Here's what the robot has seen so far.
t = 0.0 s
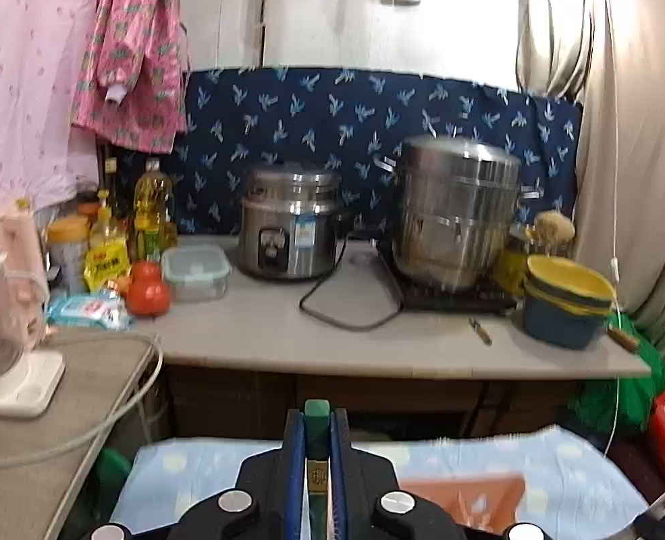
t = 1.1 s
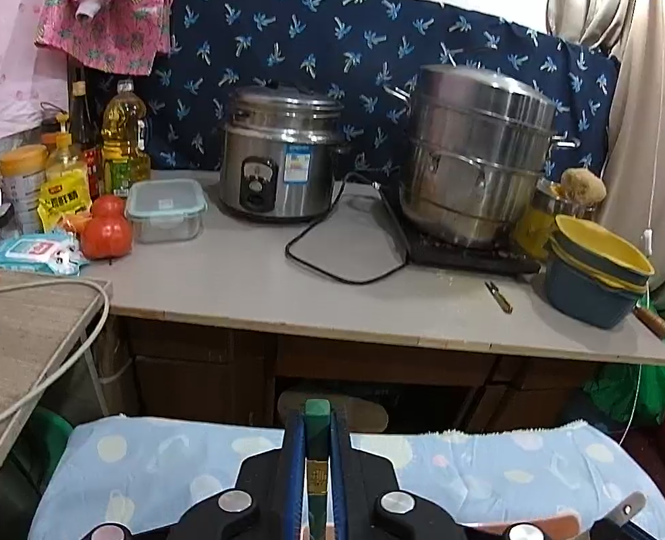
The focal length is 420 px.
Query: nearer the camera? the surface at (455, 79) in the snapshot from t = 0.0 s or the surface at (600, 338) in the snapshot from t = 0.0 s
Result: The surface at (600, 338) in the snapshot from t = 0.0 s.
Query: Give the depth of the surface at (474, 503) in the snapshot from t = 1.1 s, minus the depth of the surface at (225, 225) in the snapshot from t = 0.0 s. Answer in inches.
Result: -36.3 inches.
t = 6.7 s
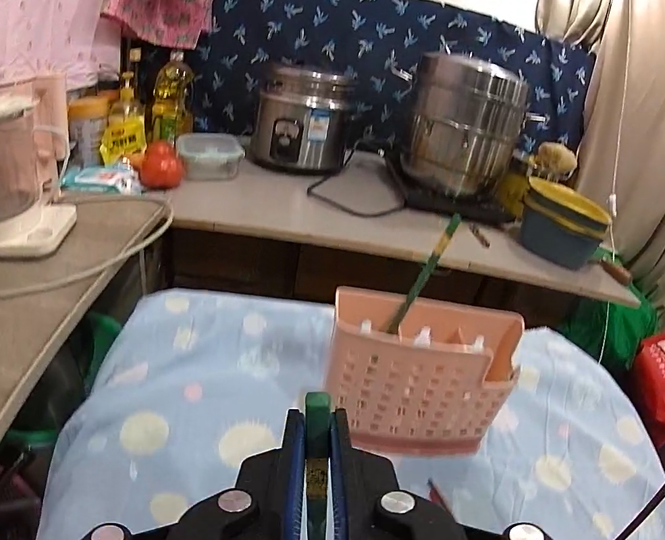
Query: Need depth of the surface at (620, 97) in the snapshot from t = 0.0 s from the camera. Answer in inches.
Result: 35.4 inches.
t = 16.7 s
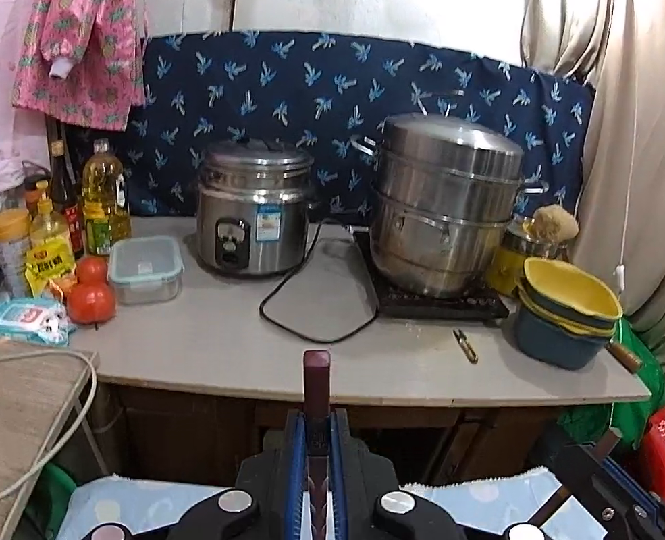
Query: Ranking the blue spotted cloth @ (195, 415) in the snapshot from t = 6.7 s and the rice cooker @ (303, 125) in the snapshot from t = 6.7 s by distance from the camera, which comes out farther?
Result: The rice cooker.
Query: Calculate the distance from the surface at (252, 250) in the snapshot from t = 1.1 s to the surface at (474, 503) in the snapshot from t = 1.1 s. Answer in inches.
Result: 21.8 inches.
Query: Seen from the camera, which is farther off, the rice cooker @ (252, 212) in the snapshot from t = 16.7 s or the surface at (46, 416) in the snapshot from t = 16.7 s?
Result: The rice cooker @ (252, 212) in the snapshot from t = 16.7 s.
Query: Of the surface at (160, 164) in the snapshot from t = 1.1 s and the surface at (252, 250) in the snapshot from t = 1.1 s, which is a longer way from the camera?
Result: The surface at (160, 164) in the snapshot from t = 1.1 s.
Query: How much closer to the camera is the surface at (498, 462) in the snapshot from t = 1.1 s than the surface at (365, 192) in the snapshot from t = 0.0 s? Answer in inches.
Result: 31.4 inches.
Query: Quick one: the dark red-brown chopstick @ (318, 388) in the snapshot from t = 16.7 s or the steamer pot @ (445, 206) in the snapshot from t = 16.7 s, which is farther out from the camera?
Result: The steamer pot.
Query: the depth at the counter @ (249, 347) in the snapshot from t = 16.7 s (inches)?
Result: 26.4 inches.
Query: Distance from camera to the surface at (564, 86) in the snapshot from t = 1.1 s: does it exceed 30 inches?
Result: Yep.
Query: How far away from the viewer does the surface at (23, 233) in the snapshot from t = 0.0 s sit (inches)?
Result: 20.2 inches.
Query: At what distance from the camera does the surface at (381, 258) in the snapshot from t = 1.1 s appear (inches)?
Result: 30.4 inches.
